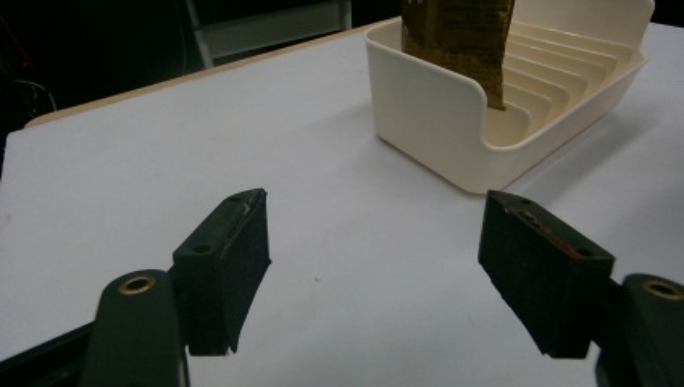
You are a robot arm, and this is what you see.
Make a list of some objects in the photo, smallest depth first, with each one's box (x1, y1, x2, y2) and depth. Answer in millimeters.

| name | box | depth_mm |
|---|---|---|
| brown packet | [402, 0, 515, 110] | 234 |
| white plastic rack | [366, 0, 653, 194] | 297 |

